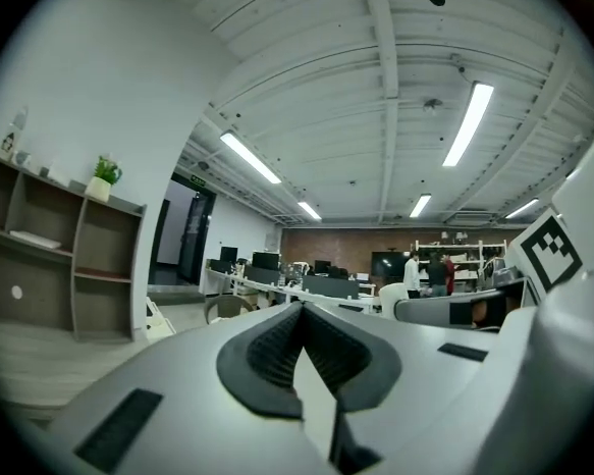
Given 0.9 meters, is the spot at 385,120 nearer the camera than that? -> no
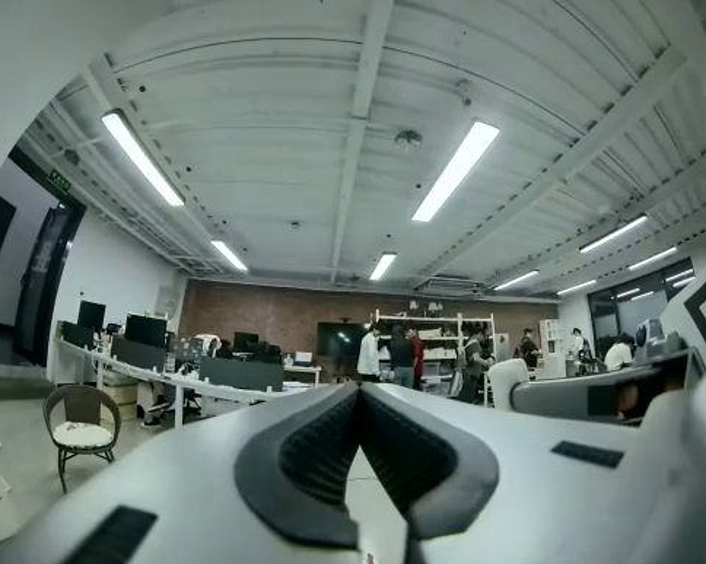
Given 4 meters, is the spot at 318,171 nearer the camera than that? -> yes
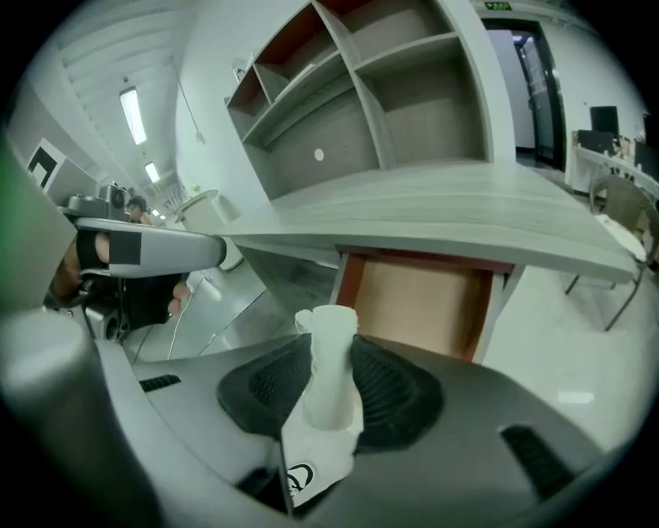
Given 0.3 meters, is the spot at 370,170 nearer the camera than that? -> no
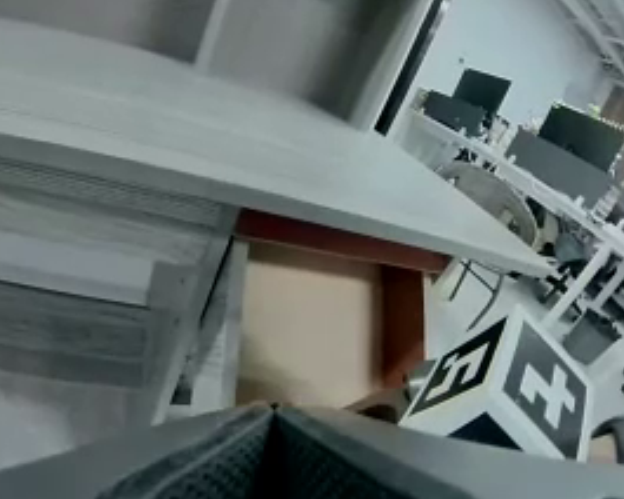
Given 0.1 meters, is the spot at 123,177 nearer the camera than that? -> no
